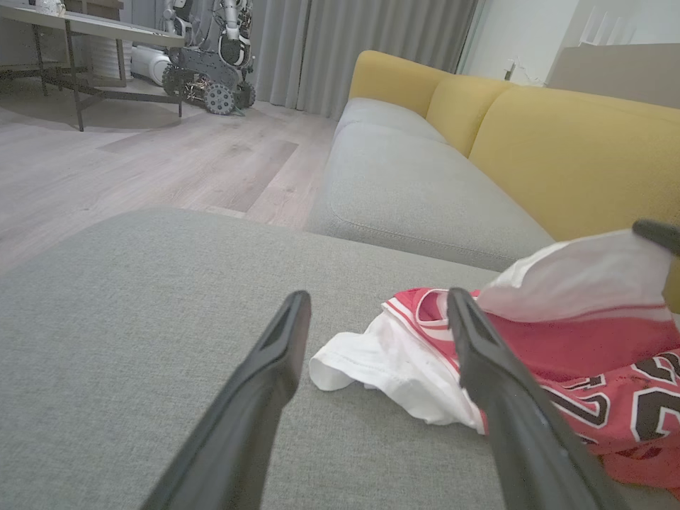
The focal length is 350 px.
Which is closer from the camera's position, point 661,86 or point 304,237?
point 304,237

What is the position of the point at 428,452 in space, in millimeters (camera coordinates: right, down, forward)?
(57, 128, 212)

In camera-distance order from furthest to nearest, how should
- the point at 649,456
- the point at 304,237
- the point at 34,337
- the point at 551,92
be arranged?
the point at 551,92, the point at 304,237, the point at 34,337, the point at 649,456

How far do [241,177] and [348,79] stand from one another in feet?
7.241

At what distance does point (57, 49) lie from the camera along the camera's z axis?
2.277 meters

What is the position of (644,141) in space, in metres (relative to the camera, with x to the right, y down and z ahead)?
(0.615, -0.233, 0.632)

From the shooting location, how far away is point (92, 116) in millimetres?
1910

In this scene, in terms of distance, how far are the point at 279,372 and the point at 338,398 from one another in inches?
6.97

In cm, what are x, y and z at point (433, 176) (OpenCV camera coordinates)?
(24.3, -20.4, 89.0)

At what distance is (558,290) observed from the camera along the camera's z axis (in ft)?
0.737

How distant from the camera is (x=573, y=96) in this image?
0.954 metres

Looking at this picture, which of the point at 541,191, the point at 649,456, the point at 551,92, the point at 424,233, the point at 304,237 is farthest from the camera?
the point at 551,92

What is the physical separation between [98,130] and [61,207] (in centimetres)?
83.4

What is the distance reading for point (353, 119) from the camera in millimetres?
1657

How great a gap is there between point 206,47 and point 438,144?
2223 millimetres

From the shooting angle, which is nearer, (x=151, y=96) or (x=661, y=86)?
(x=661, y=86)

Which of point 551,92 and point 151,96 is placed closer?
point 551,92

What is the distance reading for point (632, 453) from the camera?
0.203 m

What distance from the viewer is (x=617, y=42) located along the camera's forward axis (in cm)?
142.1

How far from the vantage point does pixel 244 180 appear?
1.571m

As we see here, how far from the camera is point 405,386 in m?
0.219

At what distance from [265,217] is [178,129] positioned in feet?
3.610

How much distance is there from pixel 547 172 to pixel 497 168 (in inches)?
12.57
